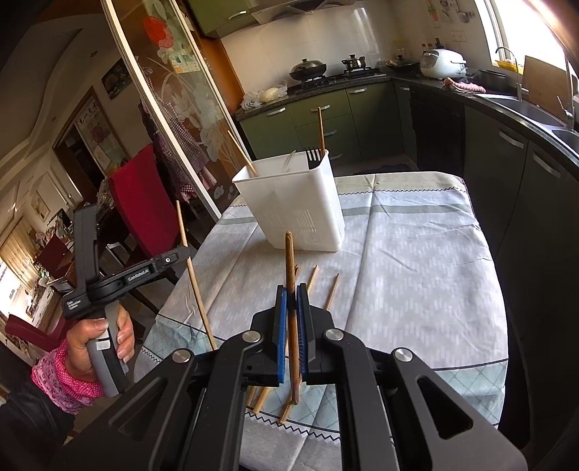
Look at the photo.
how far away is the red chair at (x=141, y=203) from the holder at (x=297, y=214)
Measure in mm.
~1004 mm.
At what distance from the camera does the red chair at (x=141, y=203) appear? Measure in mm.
~960 mm.
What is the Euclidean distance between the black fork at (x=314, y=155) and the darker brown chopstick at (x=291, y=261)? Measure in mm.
~212 mm.
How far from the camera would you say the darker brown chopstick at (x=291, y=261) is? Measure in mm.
~142 mm.
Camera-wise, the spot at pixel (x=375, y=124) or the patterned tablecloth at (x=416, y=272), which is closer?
The patterned tablecloth at (x=416, y=272).
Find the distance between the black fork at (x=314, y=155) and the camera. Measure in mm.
~303 mm.
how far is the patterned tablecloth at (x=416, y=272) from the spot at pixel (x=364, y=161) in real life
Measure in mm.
~1732 mm.
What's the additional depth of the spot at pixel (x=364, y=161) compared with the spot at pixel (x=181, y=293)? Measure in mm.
~1355 mm.
